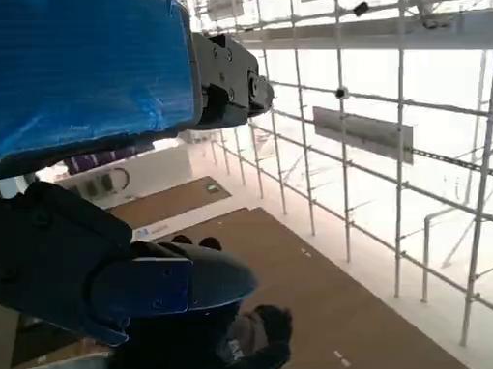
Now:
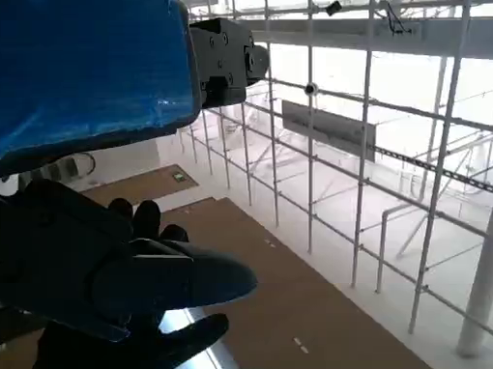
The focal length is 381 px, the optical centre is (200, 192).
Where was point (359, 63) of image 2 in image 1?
[391, 63]
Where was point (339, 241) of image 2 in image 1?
[379, 249]
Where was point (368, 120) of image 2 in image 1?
[404, 121]
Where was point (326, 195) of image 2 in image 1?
[363, 201]
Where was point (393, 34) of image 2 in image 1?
[427, 30]
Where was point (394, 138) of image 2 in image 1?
[434, 139]
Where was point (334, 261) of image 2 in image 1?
[375, 270]
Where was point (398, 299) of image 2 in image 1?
[447, 309]
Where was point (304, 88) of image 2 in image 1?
[335, 92]
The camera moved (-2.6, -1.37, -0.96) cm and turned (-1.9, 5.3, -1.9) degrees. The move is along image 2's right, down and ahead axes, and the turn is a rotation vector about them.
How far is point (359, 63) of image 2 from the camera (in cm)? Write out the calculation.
Match in image 1: (391, 63)
Lens distortion: small
With the camera's turn undone = (391, 63) rotated by (1.9, -5.3, 1.9) degrees = (355, 60)
Disparity in x = 355 − 359 = -4 px, too small to triangulate
Estimated depth ≈ 264.5 cm
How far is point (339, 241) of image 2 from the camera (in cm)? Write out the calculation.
Match in image 1: (379, 249)
Lens distortion: small
With the camera's turn undone = (379, 249) rotated by (1.9, -5.3, 1.9) degrees = (335, 239)
Disparity in x = 335 − 339 = -4 px, too small to triangulate
Estimated depth ≈ 308.4 cm
